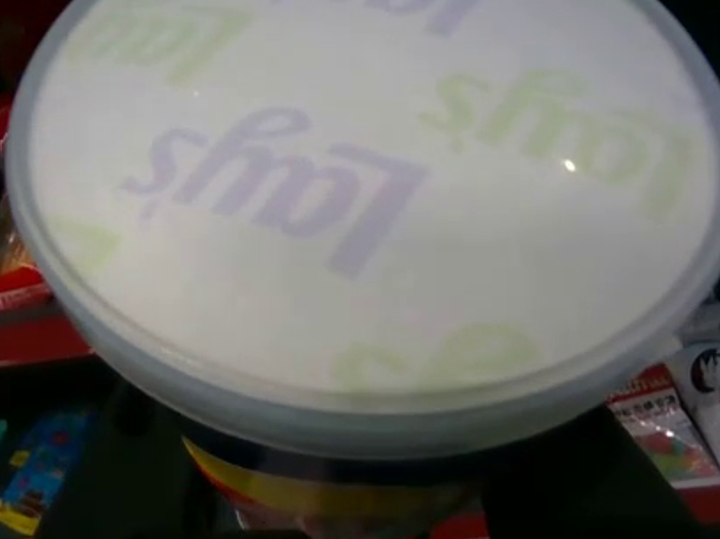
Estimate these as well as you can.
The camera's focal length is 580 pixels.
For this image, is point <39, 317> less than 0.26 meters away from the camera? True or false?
false

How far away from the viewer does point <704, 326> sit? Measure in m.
0.833 meters

